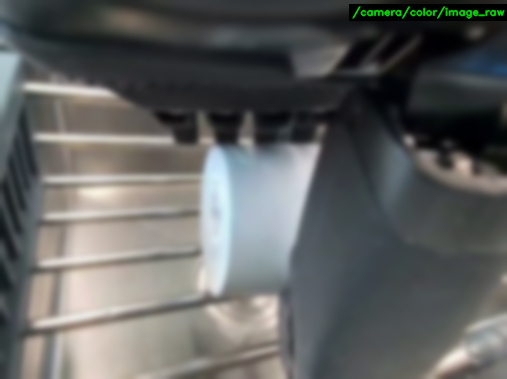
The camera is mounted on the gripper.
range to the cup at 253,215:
10.4 centimeters
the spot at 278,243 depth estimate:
10.5 centimeters
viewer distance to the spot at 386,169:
4.7 centimeters
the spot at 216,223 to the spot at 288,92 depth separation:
5.3 centimeters
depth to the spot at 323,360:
7.3 centimeters
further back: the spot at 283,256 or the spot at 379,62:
The spot at 283,256
